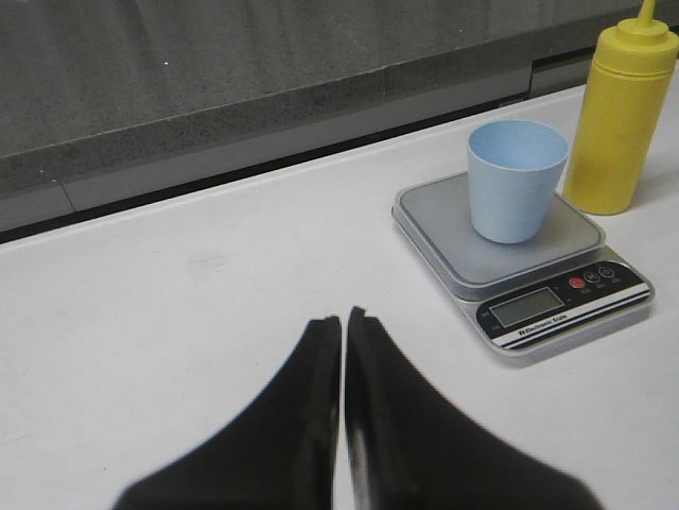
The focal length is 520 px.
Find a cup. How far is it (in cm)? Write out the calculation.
Location: (517, 156)
Endpoints: (518, 119), (518, 242)
Span in the image = 242 - 119 = 123 px
True span ≈ 10.1 cm
Distance = focal length × true span / span in the image = 520 × 10.1 / 123 = 42.7 cm
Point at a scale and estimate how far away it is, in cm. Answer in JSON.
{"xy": [541, 296], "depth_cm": 41.7}
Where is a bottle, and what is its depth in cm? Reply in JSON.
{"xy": [634, 53], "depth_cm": 40.8}
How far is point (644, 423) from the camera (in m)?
0.35
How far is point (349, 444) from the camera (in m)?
0.12
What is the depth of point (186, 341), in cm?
44.0
